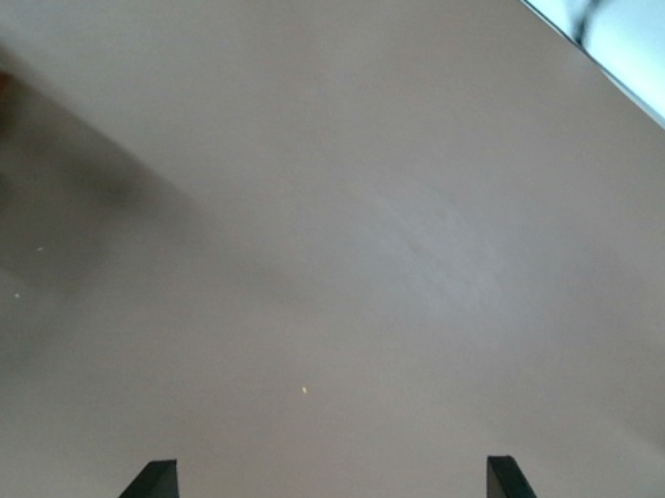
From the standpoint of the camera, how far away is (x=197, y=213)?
570mm

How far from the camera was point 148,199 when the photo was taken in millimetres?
566

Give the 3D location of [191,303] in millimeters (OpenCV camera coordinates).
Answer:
(-152, 60, 578)

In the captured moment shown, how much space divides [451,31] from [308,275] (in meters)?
0.304

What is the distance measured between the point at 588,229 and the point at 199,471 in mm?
526

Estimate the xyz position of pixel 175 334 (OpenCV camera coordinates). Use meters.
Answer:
(-0.171, 0.094, 0.580)

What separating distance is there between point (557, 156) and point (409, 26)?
21.6 centimetres

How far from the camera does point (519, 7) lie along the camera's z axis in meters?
0.564

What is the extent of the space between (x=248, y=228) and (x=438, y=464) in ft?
1.165

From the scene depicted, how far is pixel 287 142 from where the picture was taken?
56.7 centimetres

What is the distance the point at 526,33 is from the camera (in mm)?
566

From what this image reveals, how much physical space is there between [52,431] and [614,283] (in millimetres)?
660

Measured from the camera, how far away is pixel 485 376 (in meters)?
0.599

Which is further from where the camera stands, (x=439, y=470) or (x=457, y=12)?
(x=439, y=470)

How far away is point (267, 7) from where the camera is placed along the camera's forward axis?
553 millimetres

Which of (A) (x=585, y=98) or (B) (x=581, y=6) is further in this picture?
(A) (x=585, y=98)

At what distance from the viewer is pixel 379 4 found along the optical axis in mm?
557

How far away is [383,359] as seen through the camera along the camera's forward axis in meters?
0.592

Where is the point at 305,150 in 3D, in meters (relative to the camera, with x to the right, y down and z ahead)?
(-0.028, -0.104, 0.568)

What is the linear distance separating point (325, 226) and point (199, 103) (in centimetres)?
18.2
